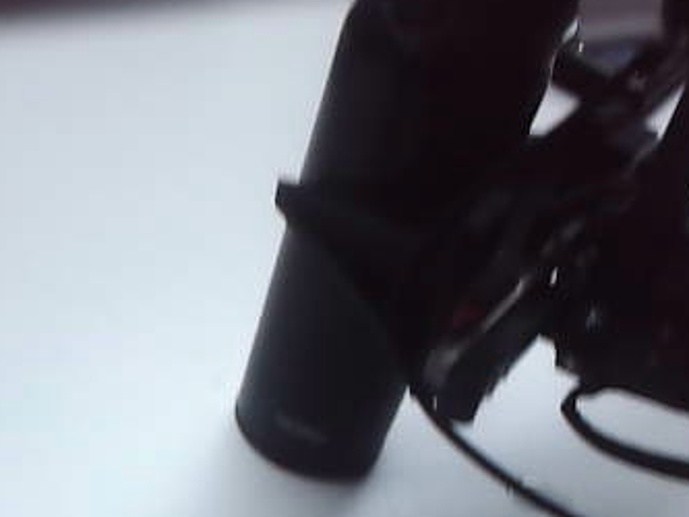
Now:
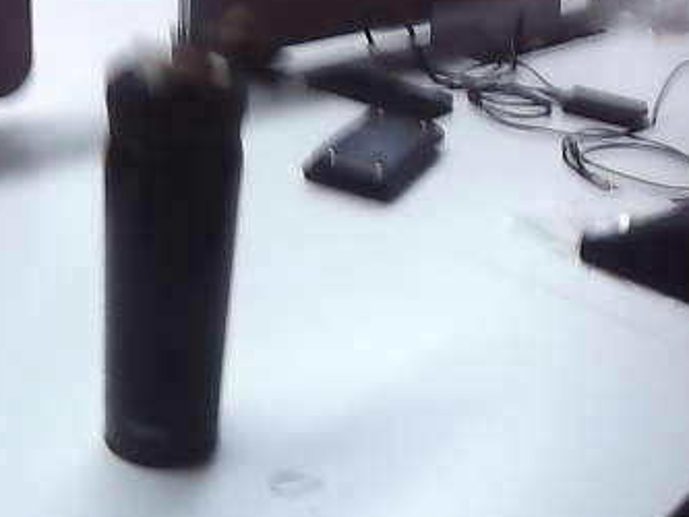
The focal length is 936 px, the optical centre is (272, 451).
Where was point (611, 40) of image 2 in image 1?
out of view
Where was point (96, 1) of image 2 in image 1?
out of view
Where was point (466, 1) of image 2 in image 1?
out of view
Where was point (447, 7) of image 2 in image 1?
out of view
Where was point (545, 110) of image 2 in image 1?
out of view
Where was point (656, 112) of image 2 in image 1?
out of view
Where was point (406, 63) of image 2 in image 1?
out of view
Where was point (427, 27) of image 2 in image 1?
out of view
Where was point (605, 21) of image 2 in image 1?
out of view
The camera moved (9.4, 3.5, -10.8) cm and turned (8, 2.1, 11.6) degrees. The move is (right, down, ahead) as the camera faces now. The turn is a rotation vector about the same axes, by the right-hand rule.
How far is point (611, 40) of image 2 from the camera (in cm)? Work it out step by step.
Same point in image 1: out of view, so can't triangulate
Depth by eye ~ 141.8 cm
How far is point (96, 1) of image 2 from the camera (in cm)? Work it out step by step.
Same point in image 1: out of view, so can't triangulate
Depth by eye ~ 127.7 cm
